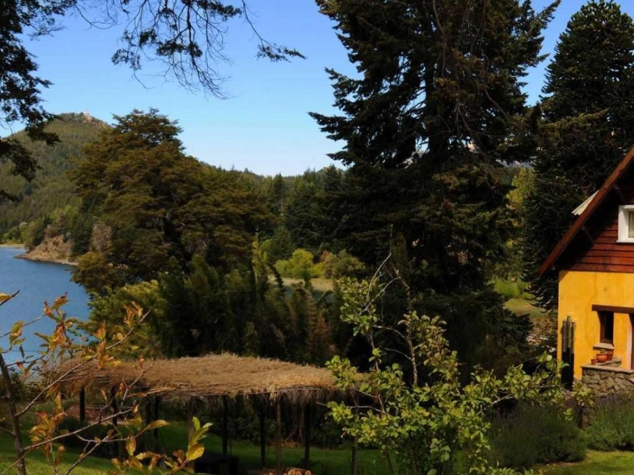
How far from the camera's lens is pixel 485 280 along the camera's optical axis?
78.8ft

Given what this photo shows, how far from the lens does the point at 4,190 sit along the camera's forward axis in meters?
16.4

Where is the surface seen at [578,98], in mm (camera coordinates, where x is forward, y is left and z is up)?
(25935, -8500, 4515)

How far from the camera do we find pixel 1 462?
10176mm

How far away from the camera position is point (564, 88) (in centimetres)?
2612

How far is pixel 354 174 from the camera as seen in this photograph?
21.4 m

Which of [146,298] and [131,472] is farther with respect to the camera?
[146,298]

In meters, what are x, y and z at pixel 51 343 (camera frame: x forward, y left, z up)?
(3.41, 1.11, -0.44)

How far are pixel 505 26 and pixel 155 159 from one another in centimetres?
2098

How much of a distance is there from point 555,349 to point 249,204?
52.7 feet

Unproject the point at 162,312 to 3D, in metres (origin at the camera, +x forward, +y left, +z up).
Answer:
(20.48, 3.88, -1.89)

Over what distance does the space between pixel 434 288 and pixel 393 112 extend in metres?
4.88

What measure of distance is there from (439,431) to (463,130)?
3.91 m

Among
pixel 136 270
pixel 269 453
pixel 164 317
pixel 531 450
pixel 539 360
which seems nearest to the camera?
pixel 539 360

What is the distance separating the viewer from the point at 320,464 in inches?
582

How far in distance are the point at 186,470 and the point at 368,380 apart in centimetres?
284

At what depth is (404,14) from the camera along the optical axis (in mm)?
19733

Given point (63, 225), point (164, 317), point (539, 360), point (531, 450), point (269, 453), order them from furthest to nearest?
point (63, 225) > point (164, 317) > point (269, 453) > point (531, 450) > point (539, 360)

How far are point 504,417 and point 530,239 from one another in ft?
39.2

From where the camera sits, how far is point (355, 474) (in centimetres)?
1281

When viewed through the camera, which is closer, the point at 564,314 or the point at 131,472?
the point at 131,472

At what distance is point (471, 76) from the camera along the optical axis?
25.4ft

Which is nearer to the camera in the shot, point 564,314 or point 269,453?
point 269,453
